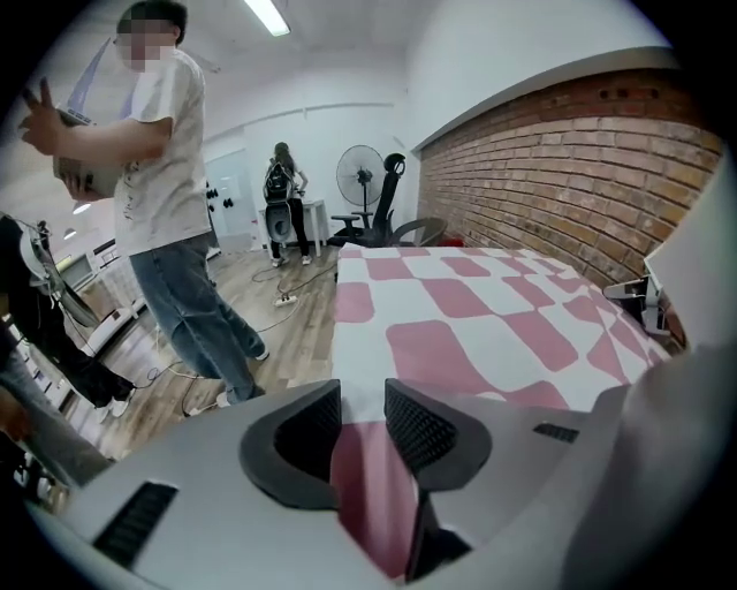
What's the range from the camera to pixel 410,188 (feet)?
7.6 feet
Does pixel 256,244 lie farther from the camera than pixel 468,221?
Yes
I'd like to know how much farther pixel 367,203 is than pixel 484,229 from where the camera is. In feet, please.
4.4 feet
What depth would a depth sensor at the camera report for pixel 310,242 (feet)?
9.4 feet
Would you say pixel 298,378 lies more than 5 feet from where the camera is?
No
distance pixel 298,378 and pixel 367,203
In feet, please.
7.6 feet
